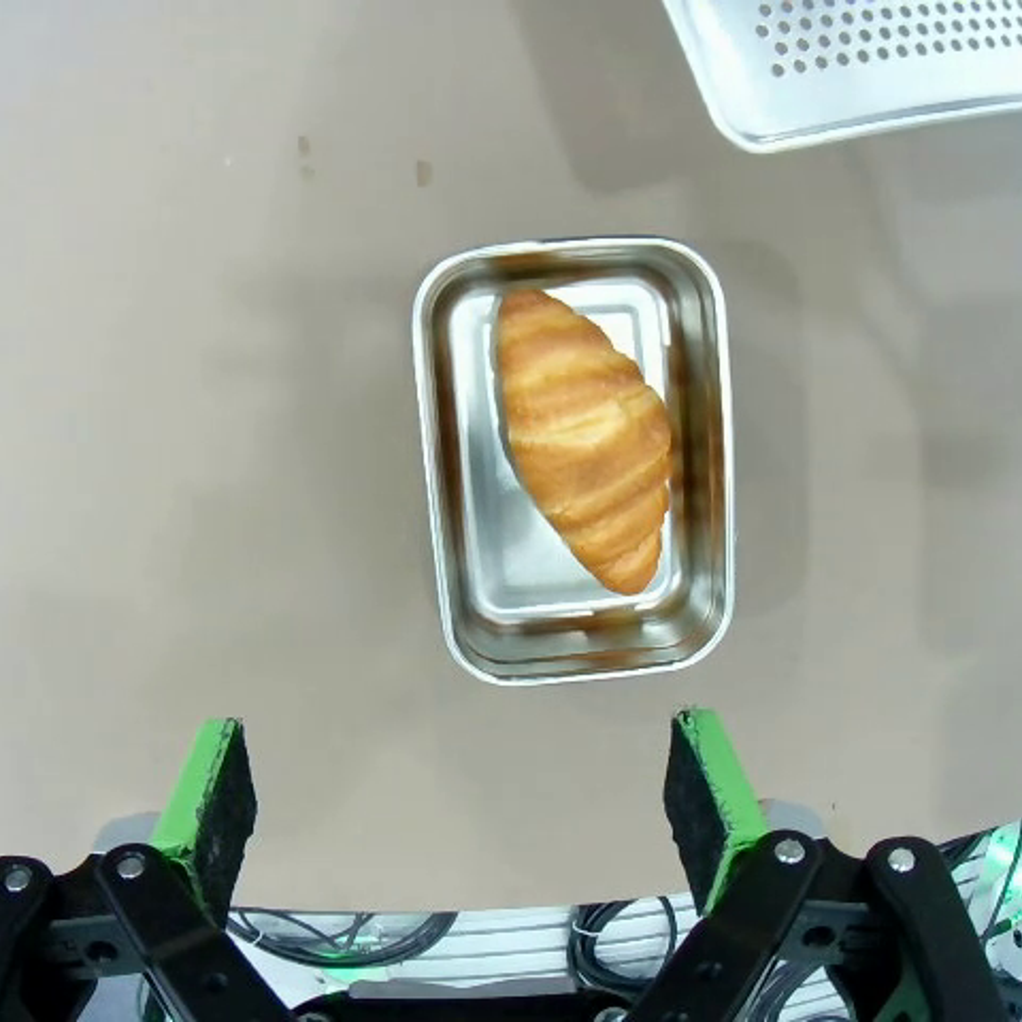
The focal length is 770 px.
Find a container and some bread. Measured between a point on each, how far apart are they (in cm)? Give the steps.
Container: pixel (526, 616), depth ≈ 38.3 cm
Bread: pixel (588, 426), depth ≈ 31.3 cm
Offset across the image ≈ 8.8 cm
Depth offset = 38.3 - 31.3 = 7.0 cm
Total distance = √(offset across the image² + depth offset²) = √(8.8² + 7.0²) = 11.2 cm
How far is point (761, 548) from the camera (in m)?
0.369
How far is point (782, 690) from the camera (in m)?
0.387
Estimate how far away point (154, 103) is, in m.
0.332
